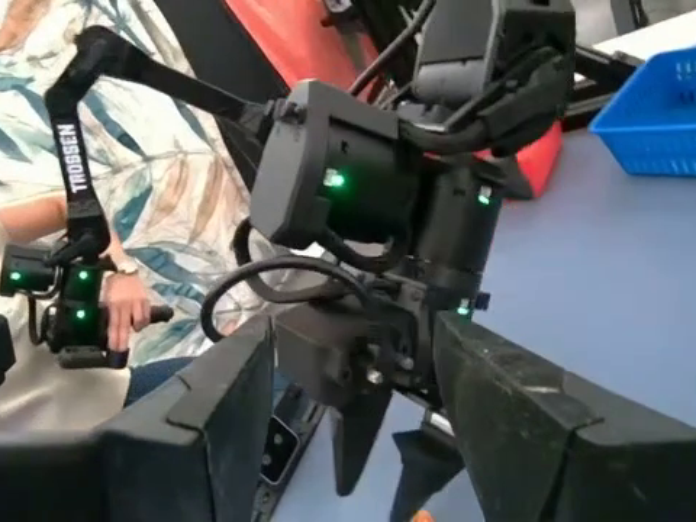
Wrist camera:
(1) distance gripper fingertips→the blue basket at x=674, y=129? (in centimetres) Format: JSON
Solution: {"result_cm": 37.0}
